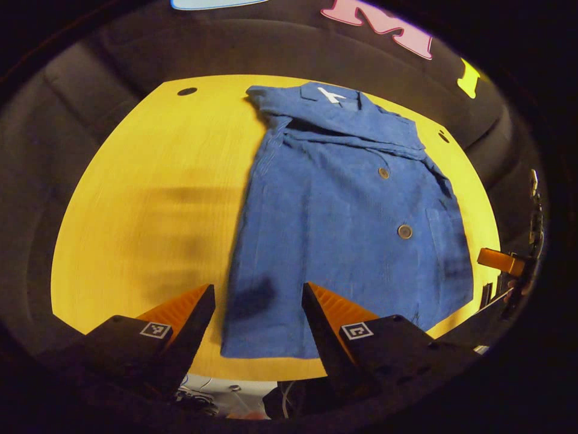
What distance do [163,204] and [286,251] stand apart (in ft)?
0.552

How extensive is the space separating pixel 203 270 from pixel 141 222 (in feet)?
0.363

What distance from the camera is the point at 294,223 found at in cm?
22.2

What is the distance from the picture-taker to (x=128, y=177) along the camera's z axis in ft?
0.703

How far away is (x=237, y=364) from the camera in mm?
143

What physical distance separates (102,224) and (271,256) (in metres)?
0.244

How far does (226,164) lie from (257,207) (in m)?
0.092

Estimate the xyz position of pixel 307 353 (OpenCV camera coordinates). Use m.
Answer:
(0.029, 0.166, 0.159)

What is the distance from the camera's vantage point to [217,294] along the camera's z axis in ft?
0.573

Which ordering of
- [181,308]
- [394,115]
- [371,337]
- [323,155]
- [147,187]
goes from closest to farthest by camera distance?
1. [371,337]
2. [181,308]
3. [147,187]
4. [323,155]
5. [394,115]

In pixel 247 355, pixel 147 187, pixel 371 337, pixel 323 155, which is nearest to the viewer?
pixel 371 337

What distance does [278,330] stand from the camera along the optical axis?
165mm

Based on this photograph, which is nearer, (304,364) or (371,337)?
(371,337)

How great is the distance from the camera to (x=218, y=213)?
21.4 centimetres

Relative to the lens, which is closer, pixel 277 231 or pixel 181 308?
pixel 181 308

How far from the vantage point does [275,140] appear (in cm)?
26.6

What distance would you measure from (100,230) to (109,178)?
0.354 feet

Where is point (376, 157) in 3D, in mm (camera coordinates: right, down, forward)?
(157, -117, 298)

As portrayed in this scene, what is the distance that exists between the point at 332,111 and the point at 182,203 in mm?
361

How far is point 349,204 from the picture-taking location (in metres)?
0.247

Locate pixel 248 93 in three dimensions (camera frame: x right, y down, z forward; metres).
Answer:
(-0.075, -0.310, 0.334)

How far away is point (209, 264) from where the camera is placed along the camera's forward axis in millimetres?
187
